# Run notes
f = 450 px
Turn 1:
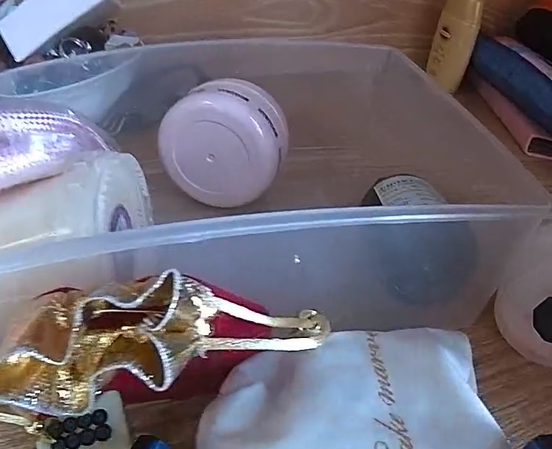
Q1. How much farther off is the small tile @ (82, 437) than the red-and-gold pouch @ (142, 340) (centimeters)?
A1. 3.3

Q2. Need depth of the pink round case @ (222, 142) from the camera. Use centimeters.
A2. 20.4

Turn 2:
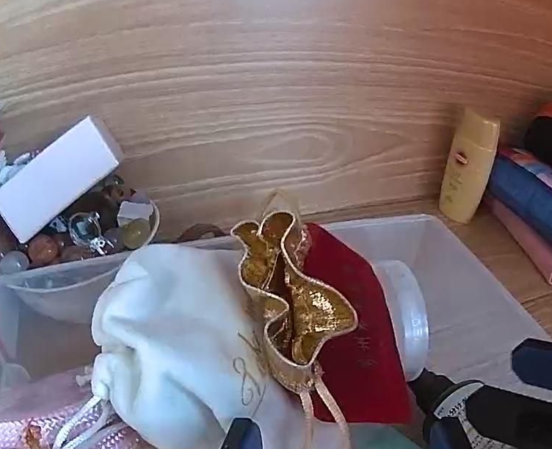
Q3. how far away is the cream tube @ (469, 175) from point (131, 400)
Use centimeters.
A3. 33.5

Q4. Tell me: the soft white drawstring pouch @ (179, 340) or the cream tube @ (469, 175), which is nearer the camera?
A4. soft white drawstring pouch

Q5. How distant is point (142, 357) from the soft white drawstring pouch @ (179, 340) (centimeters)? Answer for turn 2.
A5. 1.2

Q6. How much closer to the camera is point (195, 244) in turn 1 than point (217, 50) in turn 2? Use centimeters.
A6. 17.7

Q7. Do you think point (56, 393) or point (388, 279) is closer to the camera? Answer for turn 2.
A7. point (56, 393)

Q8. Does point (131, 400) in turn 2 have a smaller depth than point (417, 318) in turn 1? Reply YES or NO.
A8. YES.

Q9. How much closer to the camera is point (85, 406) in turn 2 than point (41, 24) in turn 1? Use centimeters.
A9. 11.8

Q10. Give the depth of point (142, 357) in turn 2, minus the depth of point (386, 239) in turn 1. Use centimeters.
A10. -2.1

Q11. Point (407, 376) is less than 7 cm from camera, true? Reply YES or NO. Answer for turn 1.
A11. NO.

